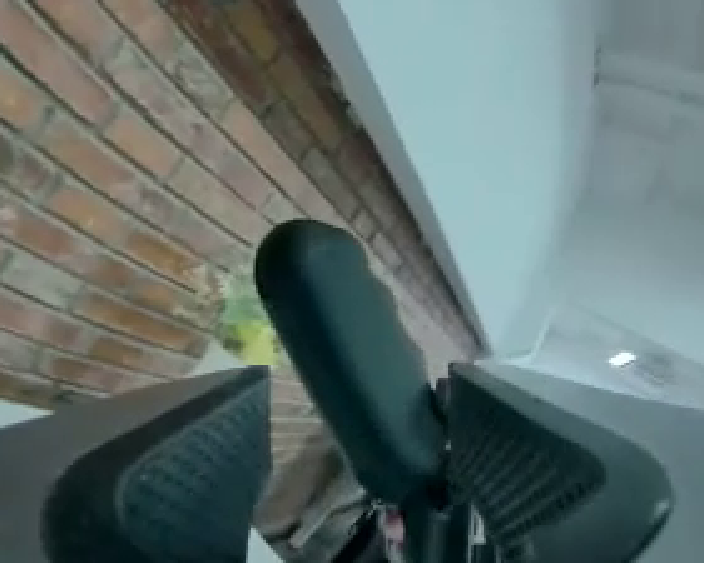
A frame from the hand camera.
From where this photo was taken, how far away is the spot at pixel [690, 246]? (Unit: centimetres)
236.9 cm
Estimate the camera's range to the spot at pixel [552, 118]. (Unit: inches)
50.4 in
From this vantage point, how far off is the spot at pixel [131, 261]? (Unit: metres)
0.523 m
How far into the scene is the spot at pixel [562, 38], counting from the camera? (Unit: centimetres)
100.4 cm
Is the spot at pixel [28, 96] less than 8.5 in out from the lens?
no
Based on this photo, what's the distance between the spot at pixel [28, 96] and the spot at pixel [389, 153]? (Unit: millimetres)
601 mm
